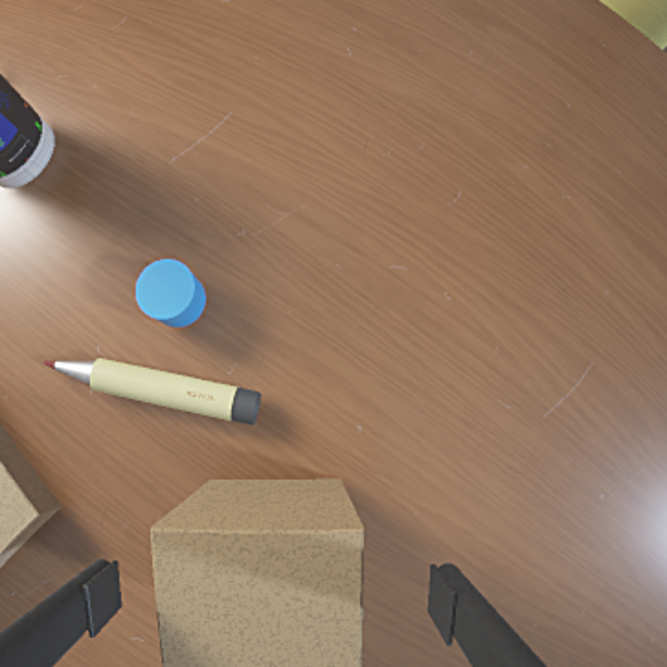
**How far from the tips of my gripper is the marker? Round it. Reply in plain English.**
11 cm away.

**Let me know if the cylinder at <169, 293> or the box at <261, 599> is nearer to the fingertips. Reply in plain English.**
The box, it's closer.

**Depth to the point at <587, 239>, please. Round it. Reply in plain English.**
22 cm.

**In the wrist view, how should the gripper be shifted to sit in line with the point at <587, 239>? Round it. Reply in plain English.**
16 cm right and 14 cm up, roughly.

